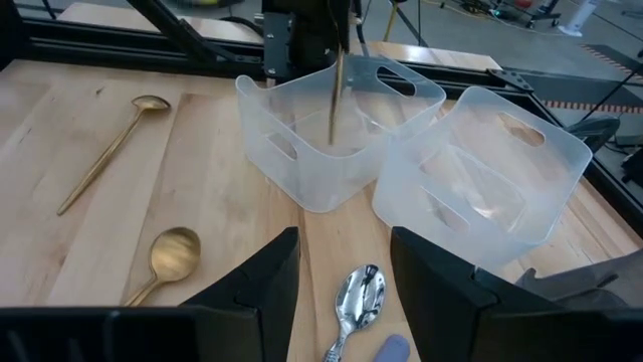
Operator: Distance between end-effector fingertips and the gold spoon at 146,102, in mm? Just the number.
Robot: 343
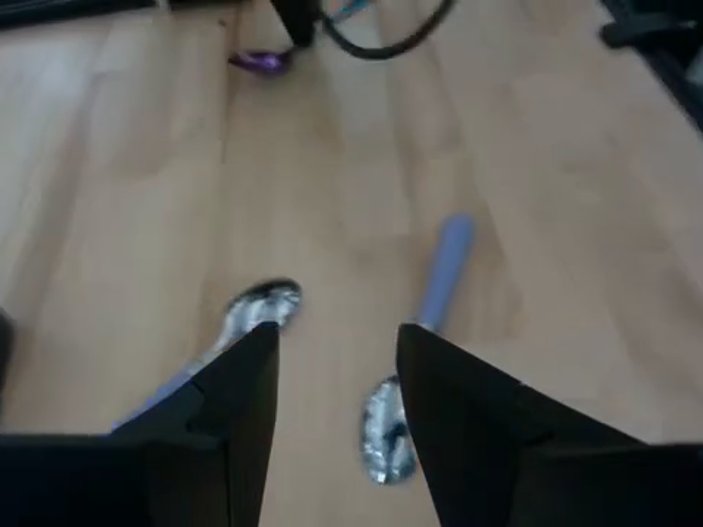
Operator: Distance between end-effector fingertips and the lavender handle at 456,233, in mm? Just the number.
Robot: 209
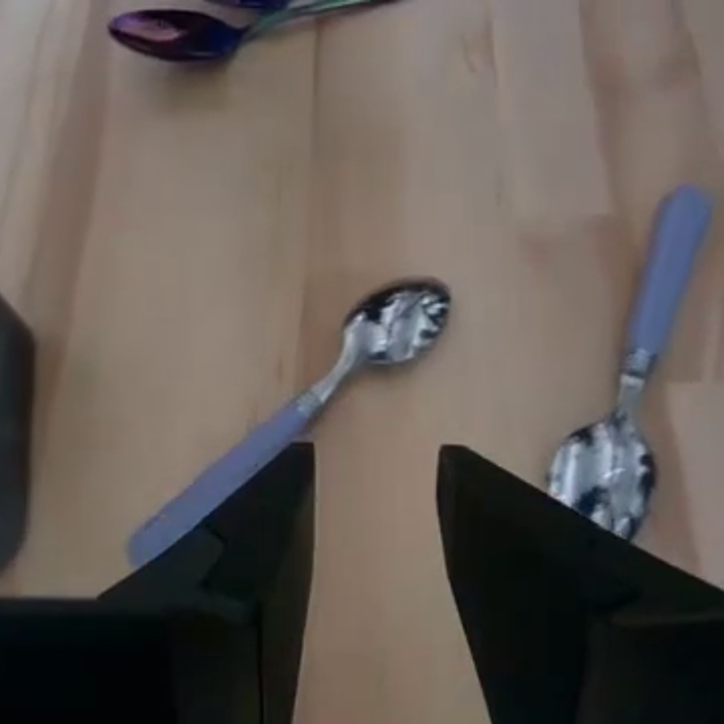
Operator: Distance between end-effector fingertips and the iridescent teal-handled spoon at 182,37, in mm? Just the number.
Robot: 320
